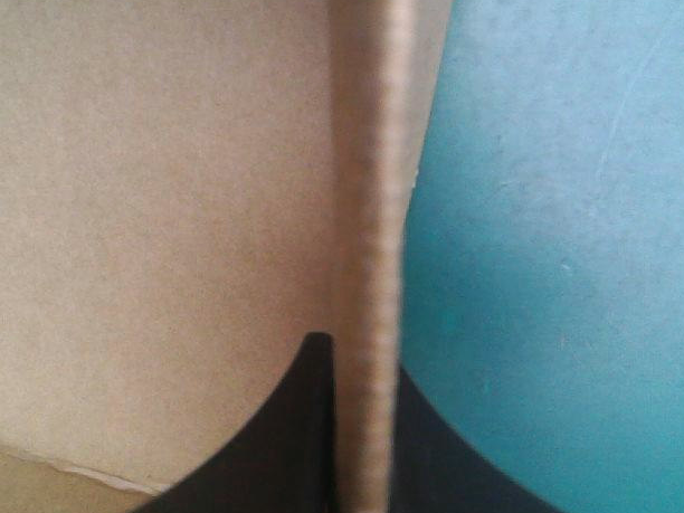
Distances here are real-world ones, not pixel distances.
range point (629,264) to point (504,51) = 2.5 in.
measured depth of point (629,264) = 5.8 in.
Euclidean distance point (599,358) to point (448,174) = 2.6 in.
